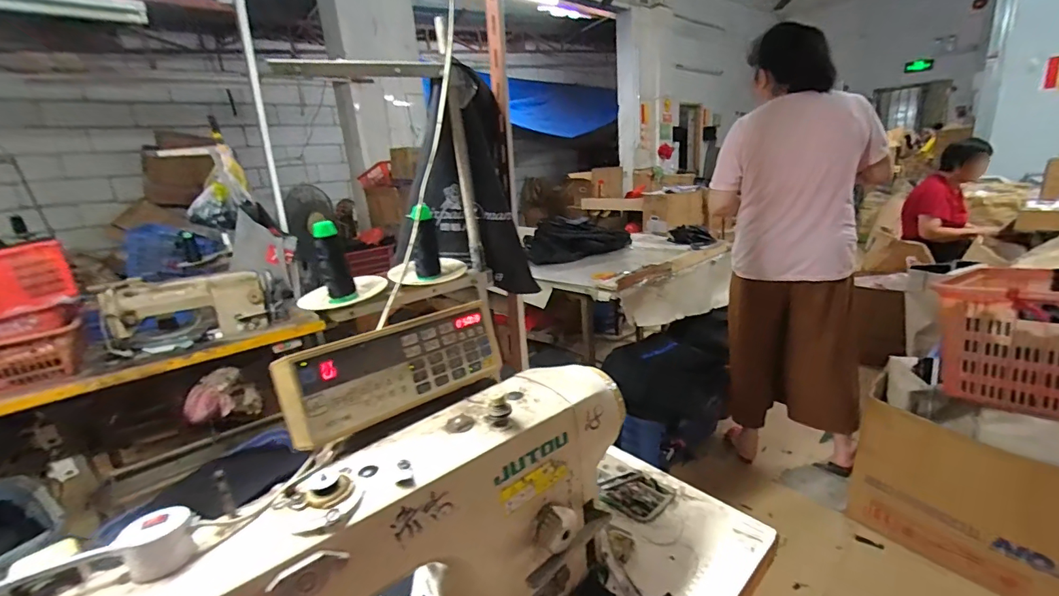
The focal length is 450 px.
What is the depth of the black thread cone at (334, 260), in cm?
63.2
